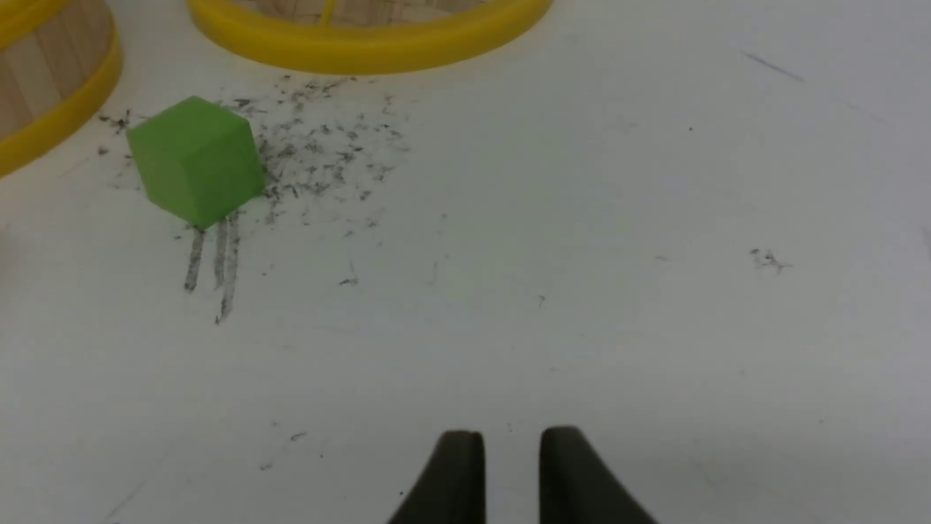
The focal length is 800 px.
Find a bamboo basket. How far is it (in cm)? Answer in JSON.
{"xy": [343, 11], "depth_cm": 42.7}
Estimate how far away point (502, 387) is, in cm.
27.4
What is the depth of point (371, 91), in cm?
41.2
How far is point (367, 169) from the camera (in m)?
0.36
